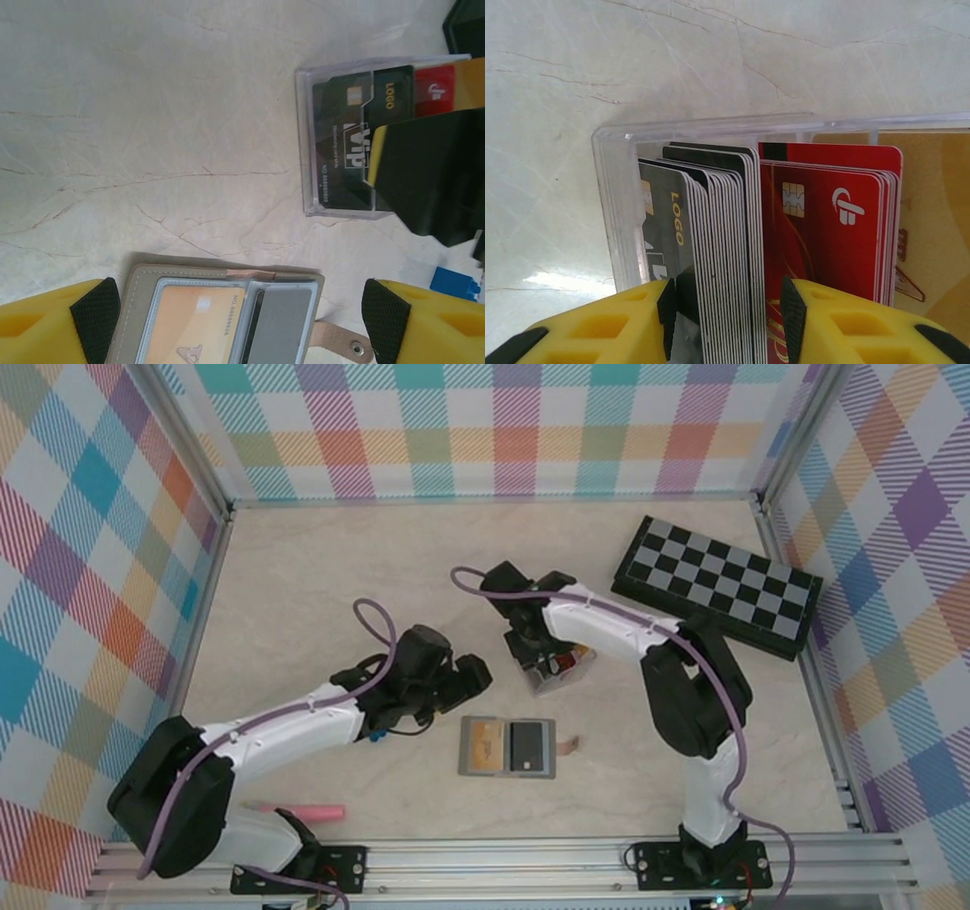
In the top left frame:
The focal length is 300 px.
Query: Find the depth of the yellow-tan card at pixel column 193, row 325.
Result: 0.17m
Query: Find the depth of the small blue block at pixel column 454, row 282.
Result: 0.37m
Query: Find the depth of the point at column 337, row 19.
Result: 0.22m
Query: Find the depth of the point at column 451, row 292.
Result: 0.37m
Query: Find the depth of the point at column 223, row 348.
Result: 0.18m
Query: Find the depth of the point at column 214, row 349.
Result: 0.18m
